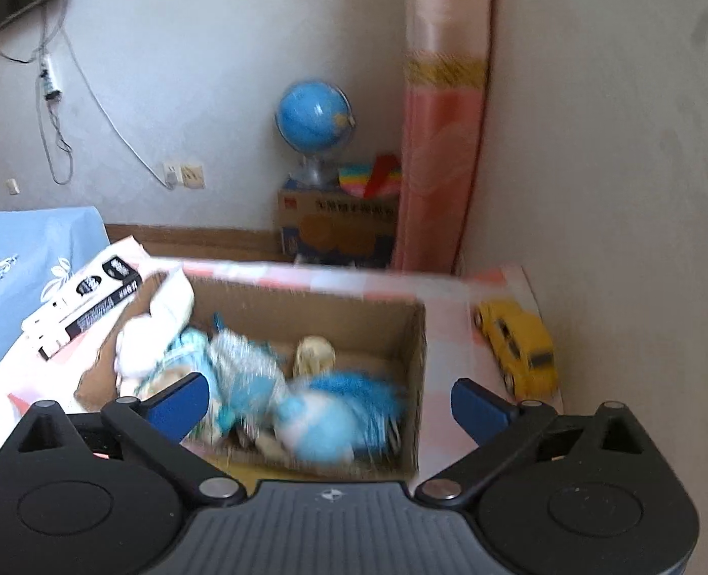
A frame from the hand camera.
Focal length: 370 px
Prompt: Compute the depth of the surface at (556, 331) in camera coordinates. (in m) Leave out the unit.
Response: 0.325

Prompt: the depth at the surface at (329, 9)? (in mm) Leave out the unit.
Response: 848

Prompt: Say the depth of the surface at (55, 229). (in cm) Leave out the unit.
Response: 64.1

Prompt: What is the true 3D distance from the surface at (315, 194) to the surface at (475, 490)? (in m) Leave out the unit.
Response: 0.956

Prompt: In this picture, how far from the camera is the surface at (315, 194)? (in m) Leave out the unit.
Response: 0.963

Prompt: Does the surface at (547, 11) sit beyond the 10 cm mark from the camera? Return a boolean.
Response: True

